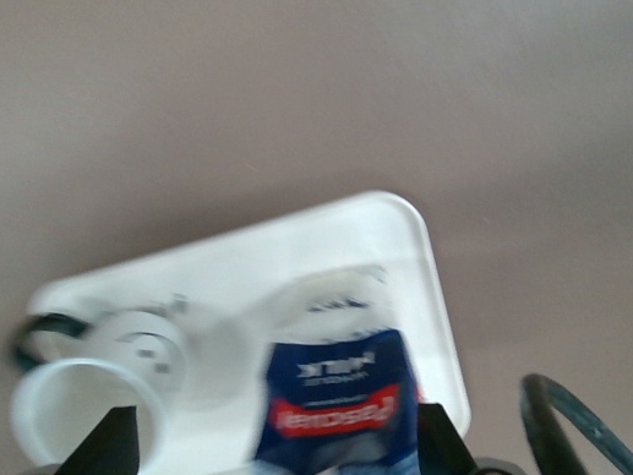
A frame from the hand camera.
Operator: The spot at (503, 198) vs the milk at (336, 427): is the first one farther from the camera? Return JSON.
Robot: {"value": true}
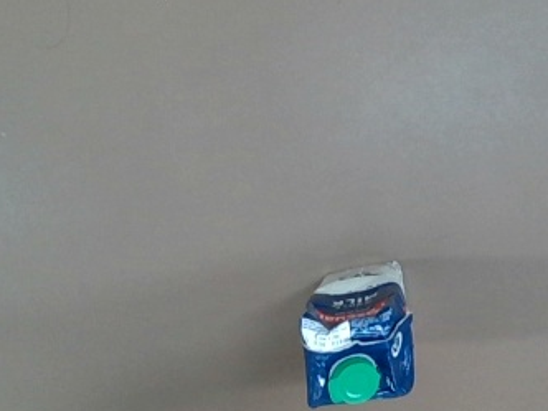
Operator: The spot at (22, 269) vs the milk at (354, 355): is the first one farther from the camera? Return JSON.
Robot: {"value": true}
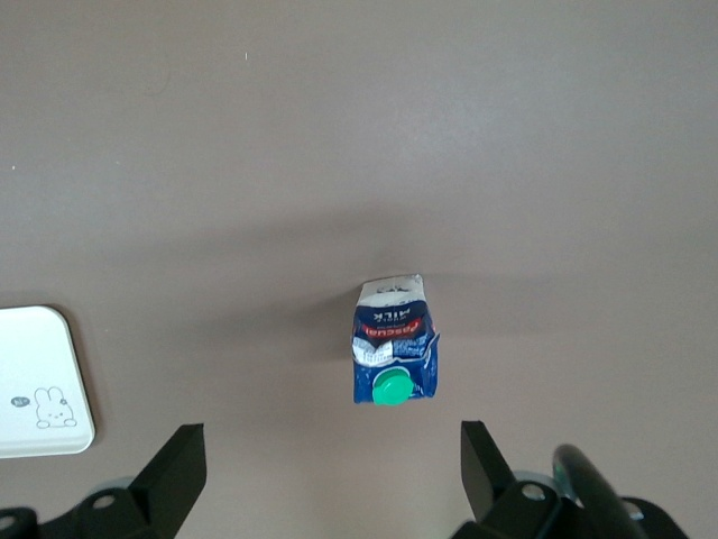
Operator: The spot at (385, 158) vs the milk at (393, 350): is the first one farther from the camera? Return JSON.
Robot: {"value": true}
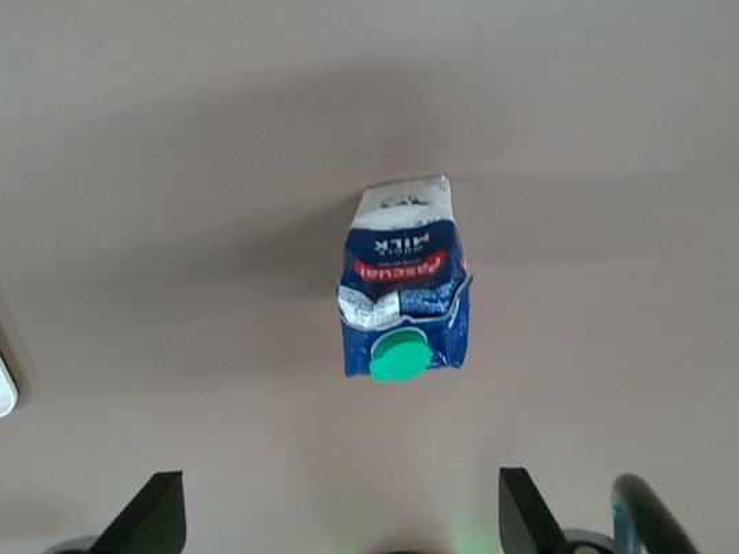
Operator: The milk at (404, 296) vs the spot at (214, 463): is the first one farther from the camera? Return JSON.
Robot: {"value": false}
